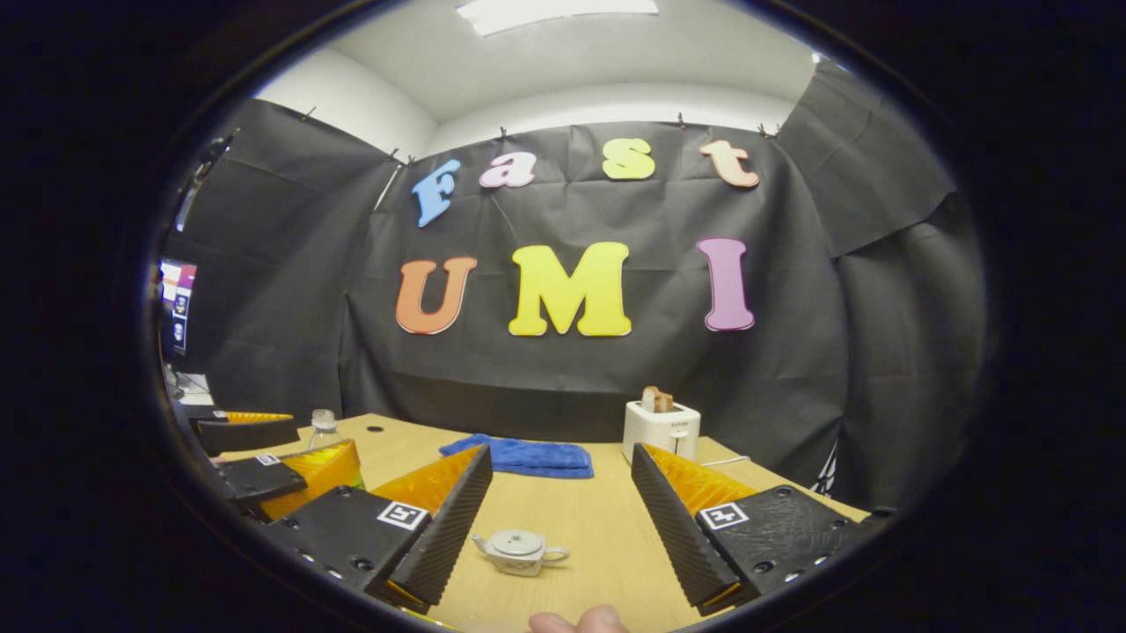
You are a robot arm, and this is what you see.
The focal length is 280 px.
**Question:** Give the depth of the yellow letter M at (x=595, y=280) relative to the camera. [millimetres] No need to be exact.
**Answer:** The yellow letter M at (x=595, y=280) sits about 795 mm away.

